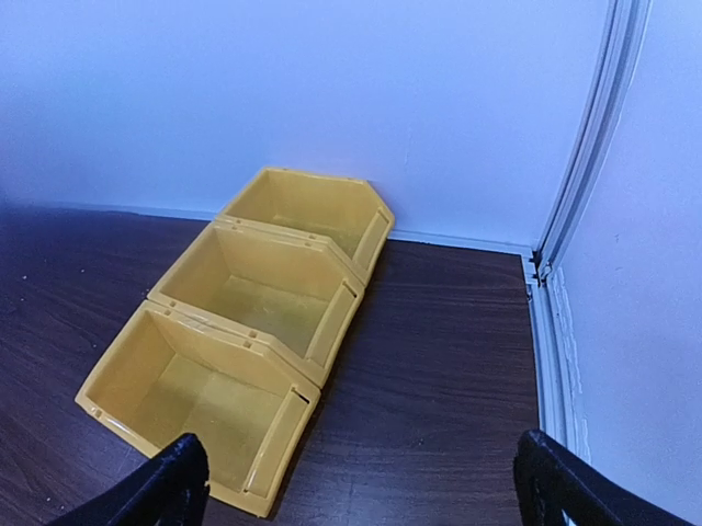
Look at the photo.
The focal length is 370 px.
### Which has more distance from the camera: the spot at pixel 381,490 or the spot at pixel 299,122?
The spot at pixel 299,122.

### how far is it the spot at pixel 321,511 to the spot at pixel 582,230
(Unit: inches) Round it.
16 inches.

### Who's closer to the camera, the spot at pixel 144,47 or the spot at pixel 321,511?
The spot at pixel 321,511.

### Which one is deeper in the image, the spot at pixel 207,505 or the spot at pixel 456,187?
The spot at pixel 456,187.

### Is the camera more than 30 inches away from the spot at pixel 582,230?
No.

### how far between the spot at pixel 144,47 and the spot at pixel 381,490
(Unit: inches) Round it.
22 inches.

